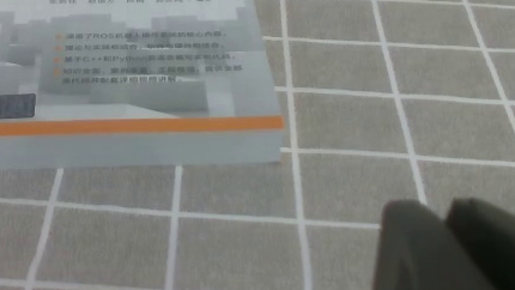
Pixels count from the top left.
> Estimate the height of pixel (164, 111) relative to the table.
Its height is 17 mm.
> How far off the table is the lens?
It's 214 mm up.
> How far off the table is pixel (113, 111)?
Its height is 17 mm.
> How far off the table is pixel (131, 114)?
Its height is 17 mm.
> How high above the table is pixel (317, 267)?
It's 0 mm up.
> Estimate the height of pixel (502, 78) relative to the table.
Its height is 0 mm.
